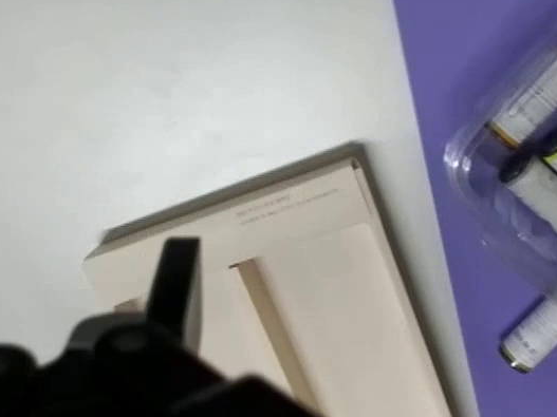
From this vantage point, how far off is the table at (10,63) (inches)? About 18.6 inches
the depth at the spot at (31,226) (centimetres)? About 51.0 centimetres
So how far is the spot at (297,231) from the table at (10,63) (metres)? About 0.204 metres
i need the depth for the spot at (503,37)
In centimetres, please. About 44.0 centimetres
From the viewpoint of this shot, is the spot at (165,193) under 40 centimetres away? No
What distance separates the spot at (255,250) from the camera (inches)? About 18.7 inches
